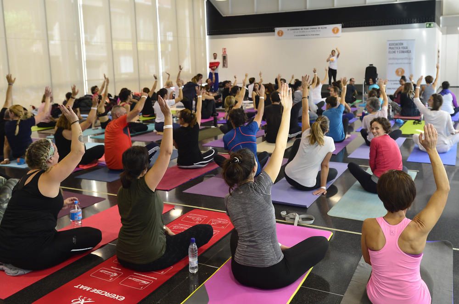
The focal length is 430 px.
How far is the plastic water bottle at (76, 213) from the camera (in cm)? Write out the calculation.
Endpoints: (76, 200), (76, 227)
Physical size ≈ 27.0 cm
Apparent size = 227 − 200 = 27 px
Depth = focal length × physical size ÷ apparent size = 430 × 27.0 ÷ 27 = 430.0 cm
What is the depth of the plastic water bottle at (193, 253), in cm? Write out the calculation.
Endpoints: (192, 237), (193, 274)
Physical size ≈ 27.9 cm
Apparent size = √((193 − 192)² + (274 − 237)²) = 37 px
Depth = focal length × physical size ÷ apparent size = 430 × 27.9 ÷ 37 = 324.2 cm
